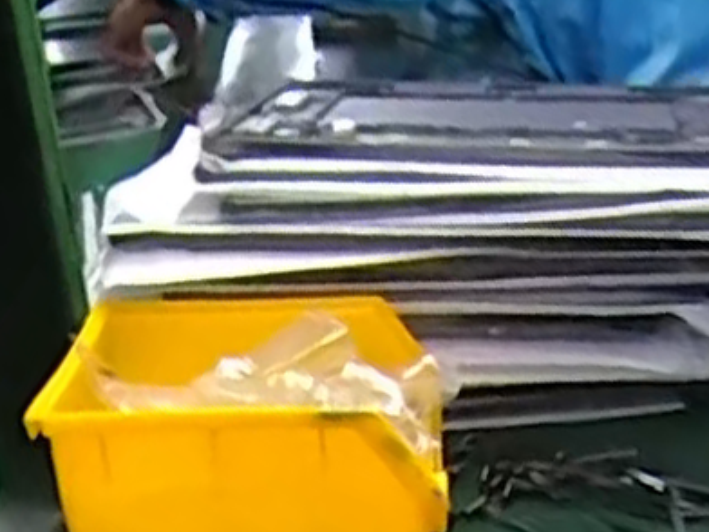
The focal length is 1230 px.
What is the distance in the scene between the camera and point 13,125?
44.7 cm

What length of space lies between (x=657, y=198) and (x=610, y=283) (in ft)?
0.13

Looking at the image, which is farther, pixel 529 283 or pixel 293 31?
pixel 293 31

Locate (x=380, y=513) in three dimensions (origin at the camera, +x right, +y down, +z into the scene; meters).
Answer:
(0.009, 0.086, 0.426)

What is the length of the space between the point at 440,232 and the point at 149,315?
0.12m

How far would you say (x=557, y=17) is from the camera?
1.21 meters

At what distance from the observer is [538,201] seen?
0.51 m

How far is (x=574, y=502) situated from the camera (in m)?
0.48

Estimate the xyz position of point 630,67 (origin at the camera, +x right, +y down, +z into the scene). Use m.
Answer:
(0.283, -0.204, 1.254)

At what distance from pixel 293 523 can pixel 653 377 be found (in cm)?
18.7

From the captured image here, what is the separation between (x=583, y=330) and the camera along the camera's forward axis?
0.53 meters

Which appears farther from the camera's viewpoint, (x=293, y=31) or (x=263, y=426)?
(x=293, y=31)

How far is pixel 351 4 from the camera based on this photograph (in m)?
1.20

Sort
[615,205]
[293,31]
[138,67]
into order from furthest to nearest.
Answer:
[293,31] → [138,67] → [615,205]

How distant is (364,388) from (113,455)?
0.09m

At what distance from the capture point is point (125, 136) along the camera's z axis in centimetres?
116.9

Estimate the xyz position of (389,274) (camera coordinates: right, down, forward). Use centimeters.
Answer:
(1.5, 0.3, 51.2)

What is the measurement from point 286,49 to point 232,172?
113.1cm

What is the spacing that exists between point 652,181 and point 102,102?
32.15 inches

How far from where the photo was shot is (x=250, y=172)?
1.741 ft

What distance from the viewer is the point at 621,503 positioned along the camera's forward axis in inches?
18.78

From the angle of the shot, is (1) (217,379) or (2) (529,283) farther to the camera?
(2) (529,283)

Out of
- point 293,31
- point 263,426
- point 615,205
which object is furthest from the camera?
point 293,31
